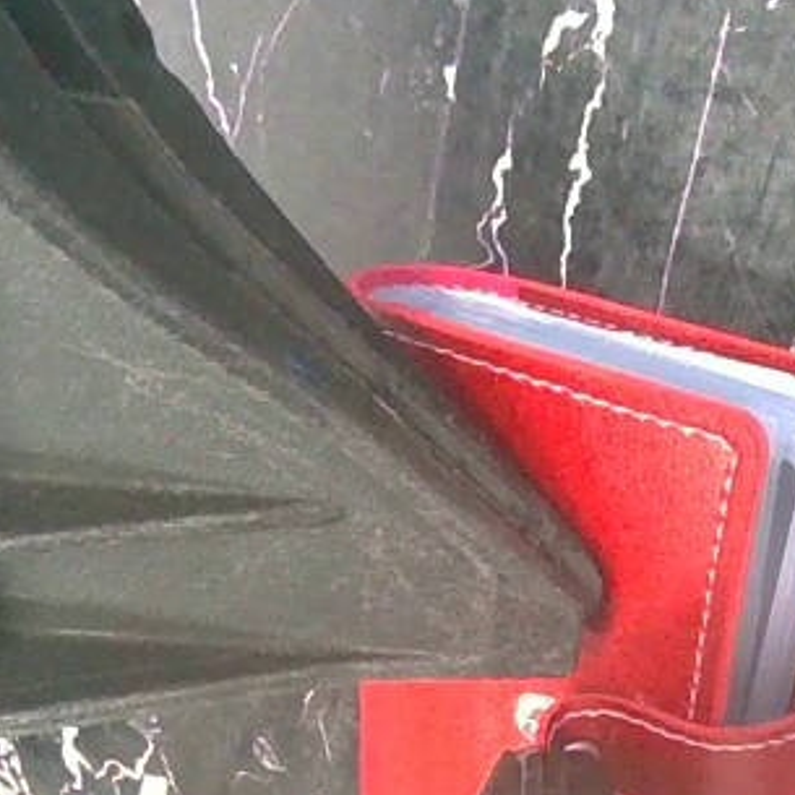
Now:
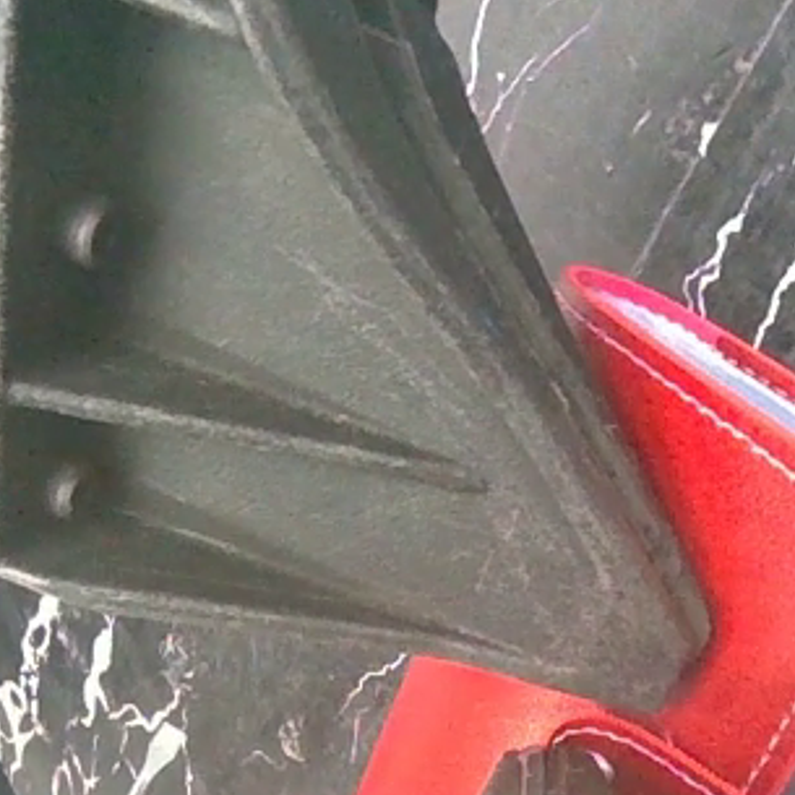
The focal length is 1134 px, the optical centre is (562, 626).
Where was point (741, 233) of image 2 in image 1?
[513, 168]
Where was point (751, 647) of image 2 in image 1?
[646, 580]
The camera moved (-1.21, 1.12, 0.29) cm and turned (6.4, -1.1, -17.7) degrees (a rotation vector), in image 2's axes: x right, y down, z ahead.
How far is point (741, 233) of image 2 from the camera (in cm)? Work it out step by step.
Same point in image 1: (513, 168)
Lens distortion: small
Without the rotation = (513, 168) rotated by (-6.4, 1.1, 17.7) degrees = (653, 317)
Shift in x = 653 − 741 = -88 px
Pixels from centre = 653 − 562 = 91 px
Depth = (focal length × move right − pixels from centre × move ahead) ÷ shift = (1134 × (-1.21) − 91 × 0.29) ÷ (-88) = (-1372.14 − 26.39) ÷ (-88) = -1398.53 ÷ (-88) = 15.9 cm
